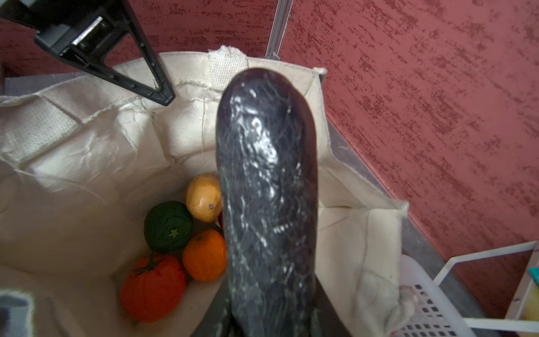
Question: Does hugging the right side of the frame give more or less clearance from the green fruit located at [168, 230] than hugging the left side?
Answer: more

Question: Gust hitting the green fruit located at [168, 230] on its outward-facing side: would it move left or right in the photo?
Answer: right

